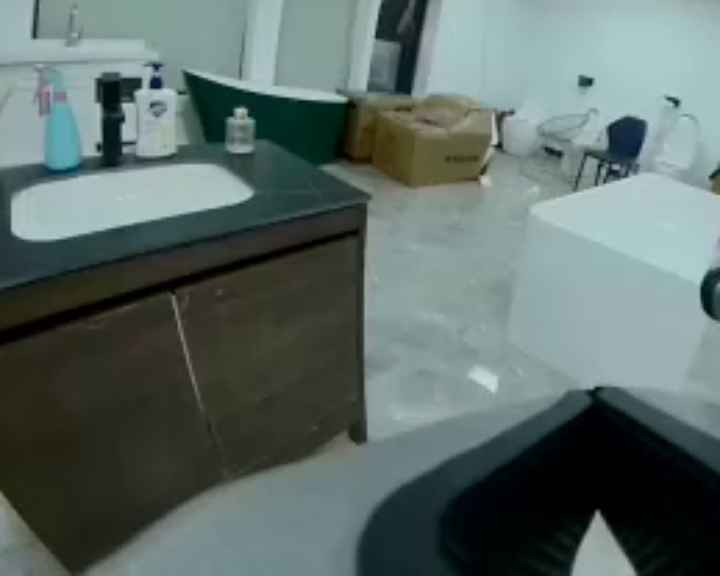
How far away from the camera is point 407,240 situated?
7.892ft

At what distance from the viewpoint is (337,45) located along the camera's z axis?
11.925 ft

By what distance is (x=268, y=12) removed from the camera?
3079 mm

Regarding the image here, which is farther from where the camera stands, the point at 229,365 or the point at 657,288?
the point at 657,288

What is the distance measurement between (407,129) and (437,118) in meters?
0.373

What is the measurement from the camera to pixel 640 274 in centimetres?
108.8

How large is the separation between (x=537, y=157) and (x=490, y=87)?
1110 millimetres

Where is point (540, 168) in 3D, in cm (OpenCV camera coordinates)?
(182.2, -124.4, 403.8)

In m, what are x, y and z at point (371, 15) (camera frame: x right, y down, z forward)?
(-0.089, -2.393, 3.469)

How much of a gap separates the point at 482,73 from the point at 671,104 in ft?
7.581

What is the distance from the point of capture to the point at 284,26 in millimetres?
3309

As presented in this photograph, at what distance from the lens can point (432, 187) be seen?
3.209 metres

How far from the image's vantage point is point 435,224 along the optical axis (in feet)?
8.627

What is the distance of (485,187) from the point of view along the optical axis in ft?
10.886

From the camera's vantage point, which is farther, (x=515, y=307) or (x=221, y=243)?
(x=515, y=307)

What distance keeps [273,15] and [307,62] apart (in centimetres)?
55.1

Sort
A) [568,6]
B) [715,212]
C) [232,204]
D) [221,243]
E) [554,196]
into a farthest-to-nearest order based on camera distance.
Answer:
[568,6] → [554,196] → [715,212] → [232,204] → [221,243]
